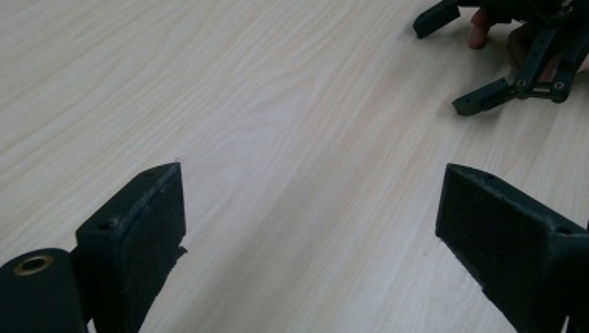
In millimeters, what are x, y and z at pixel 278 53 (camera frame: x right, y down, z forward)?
(-15, -101, 299)

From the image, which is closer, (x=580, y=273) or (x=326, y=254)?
(x=580, y=273)

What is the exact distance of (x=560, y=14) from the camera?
0.243 metres

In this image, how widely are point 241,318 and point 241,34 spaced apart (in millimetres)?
237

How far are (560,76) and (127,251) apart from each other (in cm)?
29.5

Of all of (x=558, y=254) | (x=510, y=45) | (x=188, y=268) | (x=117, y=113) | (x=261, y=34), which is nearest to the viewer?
(x=558, y=254)

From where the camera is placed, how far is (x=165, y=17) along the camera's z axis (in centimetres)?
30.3

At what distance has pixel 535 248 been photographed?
0.223ft

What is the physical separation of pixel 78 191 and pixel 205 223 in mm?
88

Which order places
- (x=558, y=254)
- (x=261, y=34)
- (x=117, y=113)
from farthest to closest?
(x=261, y=34)
(x=117, y=113)
(x=558, y=254)

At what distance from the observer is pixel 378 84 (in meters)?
0.297

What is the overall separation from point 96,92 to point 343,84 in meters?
0.201

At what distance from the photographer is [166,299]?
0.196 metres

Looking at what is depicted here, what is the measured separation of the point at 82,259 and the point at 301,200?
0.180 metres

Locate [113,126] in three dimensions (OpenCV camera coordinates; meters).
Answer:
(-0.134, -0.030, 0.244)

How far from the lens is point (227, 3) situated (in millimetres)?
323

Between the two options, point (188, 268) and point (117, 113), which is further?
point (117, 113)

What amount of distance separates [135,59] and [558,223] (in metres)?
0.297

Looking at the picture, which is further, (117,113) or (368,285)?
(117,113)

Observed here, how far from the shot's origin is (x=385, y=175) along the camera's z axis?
254 millimetres

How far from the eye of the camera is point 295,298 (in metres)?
0.206

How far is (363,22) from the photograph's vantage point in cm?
33.4

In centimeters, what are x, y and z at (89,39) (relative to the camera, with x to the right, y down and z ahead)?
(-17.7, -10.9, 28.0)
